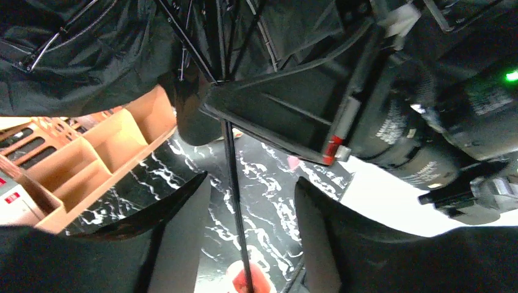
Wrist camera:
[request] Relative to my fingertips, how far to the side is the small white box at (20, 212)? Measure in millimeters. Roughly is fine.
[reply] Left 270 mm.
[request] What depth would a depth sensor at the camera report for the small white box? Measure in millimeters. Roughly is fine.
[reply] Approximately 303 mm.
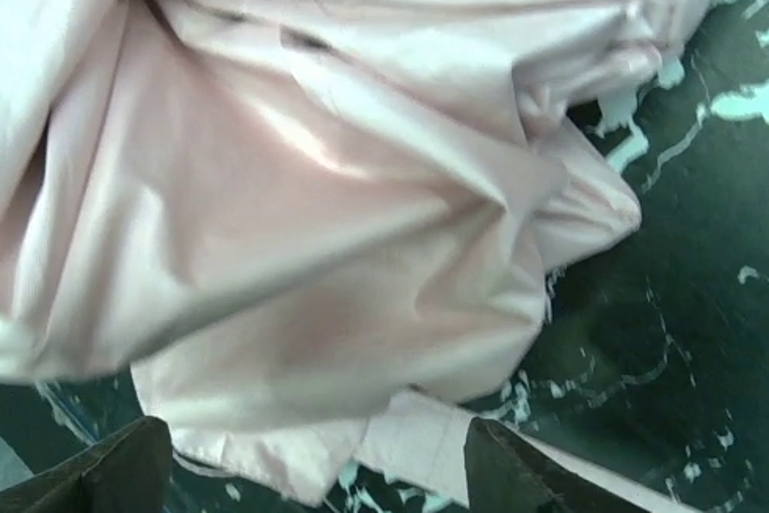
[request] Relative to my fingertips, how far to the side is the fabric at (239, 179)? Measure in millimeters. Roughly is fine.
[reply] Left 13 mm.
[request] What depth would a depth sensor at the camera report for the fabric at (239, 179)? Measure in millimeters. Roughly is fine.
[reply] Approximately 134 mm.
